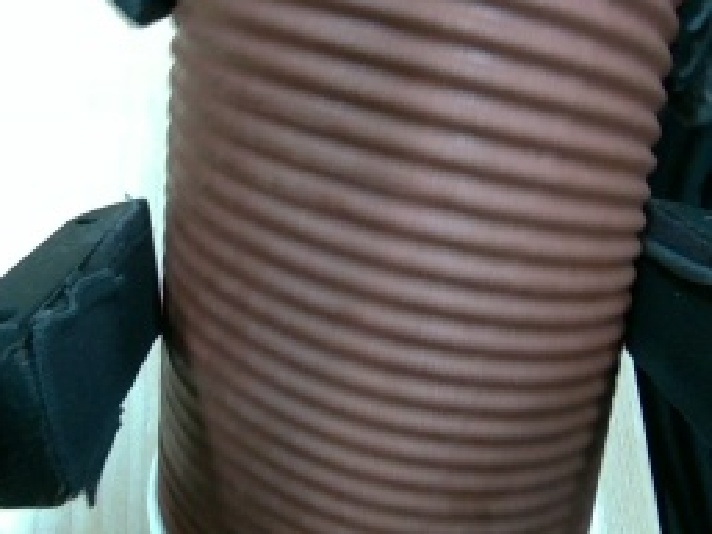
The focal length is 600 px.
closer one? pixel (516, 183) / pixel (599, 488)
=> pixel (516, 183)
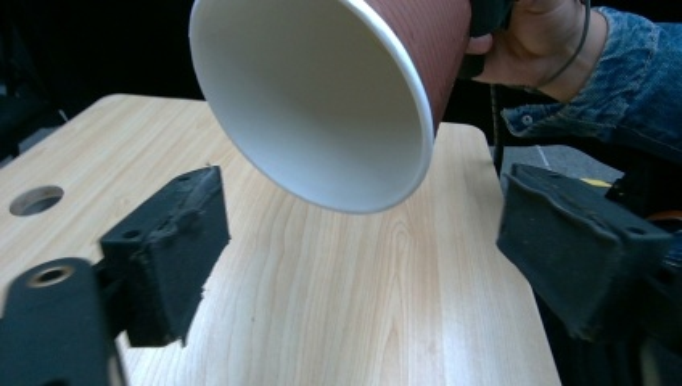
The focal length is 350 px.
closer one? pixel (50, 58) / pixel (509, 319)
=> pixel (509, 319)
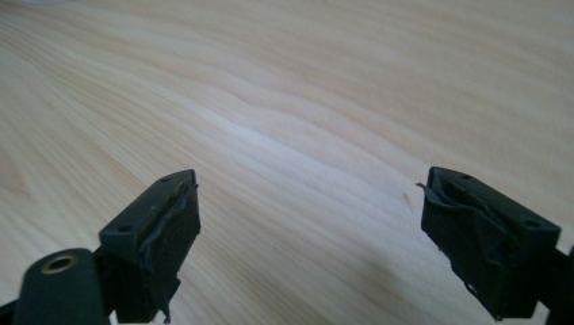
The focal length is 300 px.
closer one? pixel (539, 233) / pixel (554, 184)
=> pixel (539, 233)
